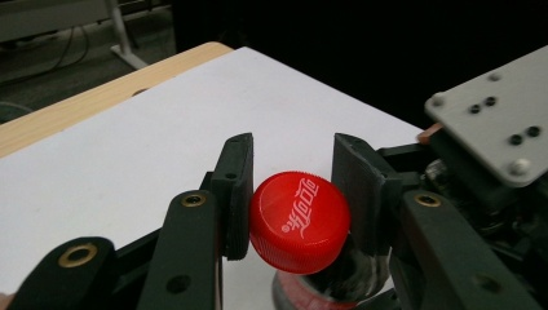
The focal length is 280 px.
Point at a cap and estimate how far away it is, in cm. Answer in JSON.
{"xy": [299, 220], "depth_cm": 8.2}
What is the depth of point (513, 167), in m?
0.129
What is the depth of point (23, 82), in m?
1.445
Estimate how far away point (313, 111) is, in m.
0.494
